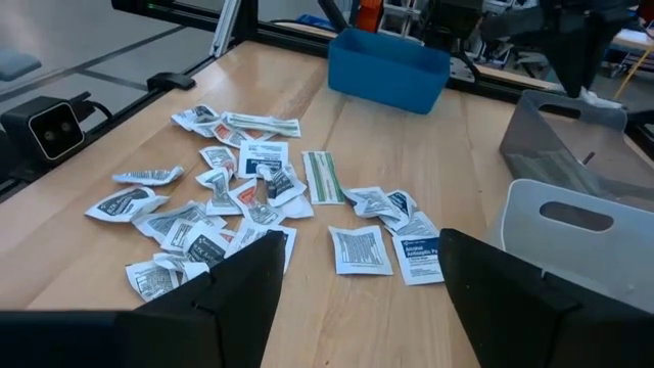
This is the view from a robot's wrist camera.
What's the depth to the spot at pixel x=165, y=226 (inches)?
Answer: It's roughly 10.6 in from the lens.
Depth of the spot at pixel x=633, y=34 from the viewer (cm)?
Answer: Estimated at 173.5 cm.
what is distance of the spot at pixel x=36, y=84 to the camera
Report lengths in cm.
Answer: The spot at pixel x=36, y=84 sits about 182.0 cm away.
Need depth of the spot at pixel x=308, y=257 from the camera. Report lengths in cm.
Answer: I'd say 27.5 cm.
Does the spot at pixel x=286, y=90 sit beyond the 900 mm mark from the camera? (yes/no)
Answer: no
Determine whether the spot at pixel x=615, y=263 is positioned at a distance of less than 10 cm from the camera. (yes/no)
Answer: no
